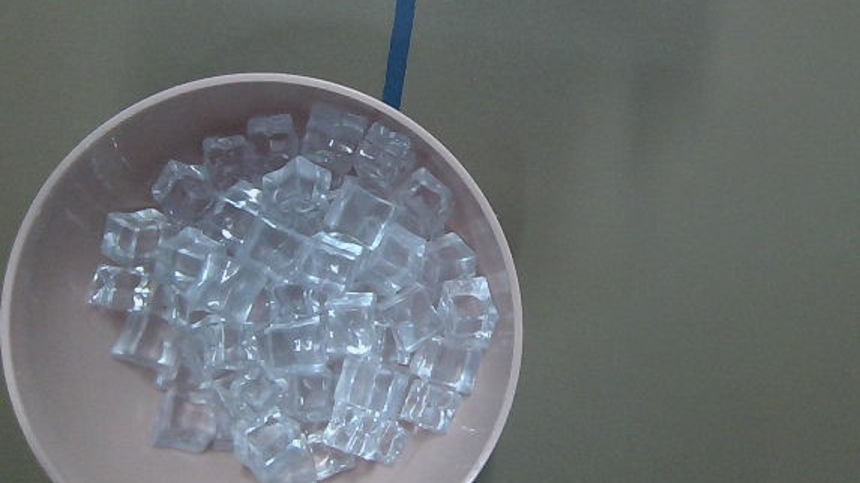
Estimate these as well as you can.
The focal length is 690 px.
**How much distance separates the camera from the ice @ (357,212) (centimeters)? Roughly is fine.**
Along the camera's viewing axis, the ice @ (357,212) is 31 cm out.

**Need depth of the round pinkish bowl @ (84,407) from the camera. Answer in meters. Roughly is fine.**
The camera is separated from the round pinkish bowl @ (84,407) by 0.30 m.

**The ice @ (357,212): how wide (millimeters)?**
The real width of the ice @ (357,212) is roughly 25 mm.

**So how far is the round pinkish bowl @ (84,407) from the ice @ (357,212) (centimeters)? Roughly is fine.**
Measured point to point, the round pinkish bowl @ (84,407) and the ice @ (357,212) are 14 cm apart.

